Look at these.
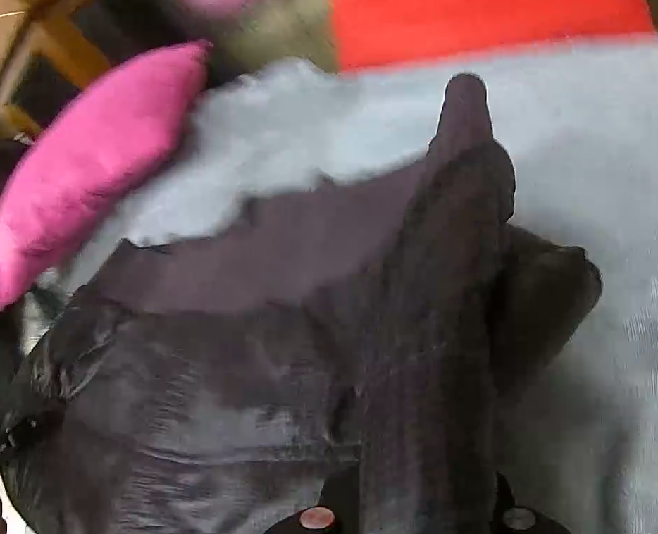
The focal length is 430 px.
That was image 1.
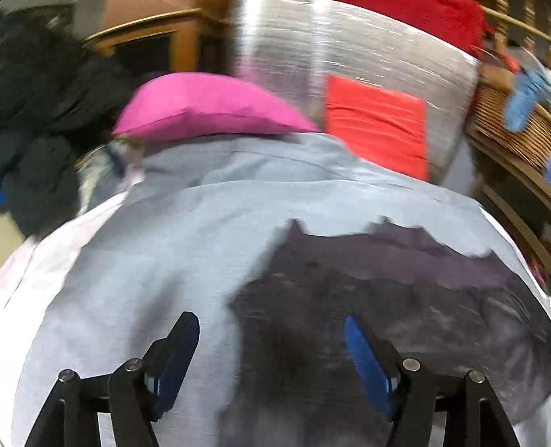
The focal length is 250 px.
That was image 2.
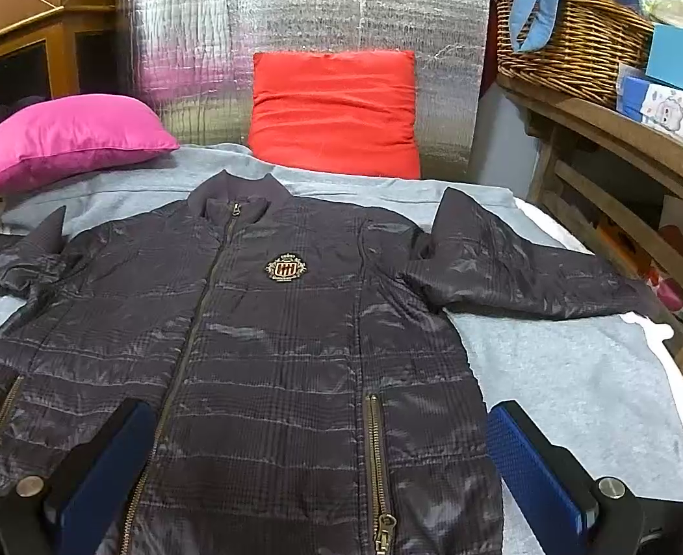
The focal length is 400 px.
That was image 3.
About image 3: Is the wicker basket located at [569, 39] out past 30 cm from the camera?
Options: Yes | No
Yes
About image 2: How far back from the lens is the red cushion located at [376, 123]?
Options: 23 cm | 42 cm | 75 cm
75 cm
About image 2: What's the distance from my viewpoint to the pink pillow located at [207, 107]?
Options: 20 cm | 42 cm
42 cm
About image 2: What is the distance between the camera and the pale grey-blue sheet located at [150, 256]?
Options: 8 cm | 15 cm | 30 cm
30 cm
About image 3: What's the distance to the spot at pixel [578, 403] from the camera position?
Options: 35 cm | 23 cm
35 cm
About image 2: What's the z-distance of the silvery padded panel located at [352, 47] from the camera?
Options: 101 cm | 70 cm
70 cm
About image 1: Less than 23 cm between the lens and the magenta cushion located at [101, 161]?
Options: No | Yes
No
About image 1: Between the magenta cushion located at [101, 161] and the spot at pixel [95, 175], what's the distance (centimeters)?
2 cm
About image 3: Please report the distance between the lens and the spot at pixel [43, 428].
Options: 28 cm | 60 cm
28 cm
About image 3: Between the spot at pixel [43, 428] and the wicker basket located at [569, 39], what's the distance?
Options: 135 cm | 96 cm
96 cm
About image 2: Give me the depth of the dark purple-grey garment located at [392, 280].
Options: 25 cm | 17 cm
25 cm
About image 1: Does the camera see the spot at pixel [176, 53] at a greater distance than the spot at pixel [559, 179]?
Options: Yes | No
Yes
